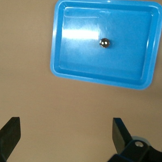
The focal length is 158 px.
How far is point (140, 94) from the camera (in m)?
0.523
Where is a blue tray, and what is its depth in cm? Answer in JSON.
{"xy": [67, 69], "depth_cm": 56.6}
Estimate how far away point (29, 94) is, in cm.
61.5
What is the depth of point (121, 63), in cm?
52.1
